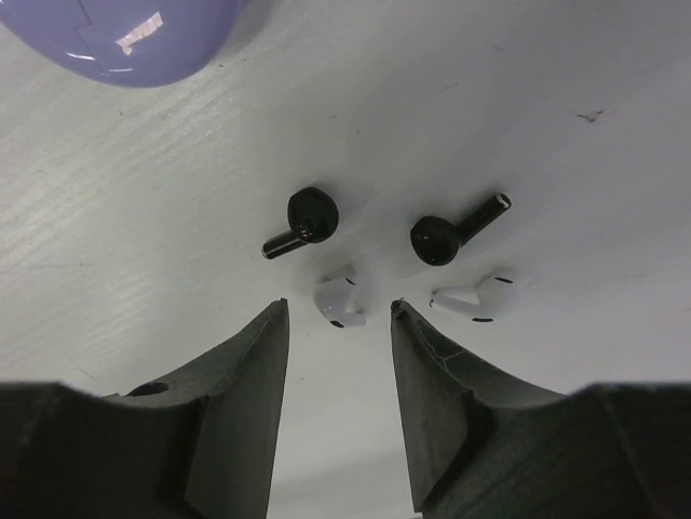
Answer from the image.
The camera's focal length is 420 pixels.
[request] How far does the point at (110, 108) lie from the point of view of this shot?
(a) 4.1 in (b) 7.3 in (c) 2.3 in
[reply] a
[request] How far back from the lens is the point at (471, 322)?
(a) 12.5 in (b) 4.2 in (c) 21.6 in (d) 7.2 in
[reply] d
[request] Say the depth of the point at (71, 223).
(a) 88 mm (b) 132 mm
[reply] b
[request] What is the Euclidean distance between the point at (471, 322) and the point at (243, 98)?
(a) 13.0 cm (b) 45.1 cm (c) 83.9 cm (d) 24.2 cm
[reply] a
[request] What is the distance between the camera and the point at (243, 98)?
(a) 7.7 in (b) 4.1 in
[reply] b
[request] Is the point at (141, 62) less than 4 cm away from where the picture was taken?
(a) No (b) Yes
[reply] a
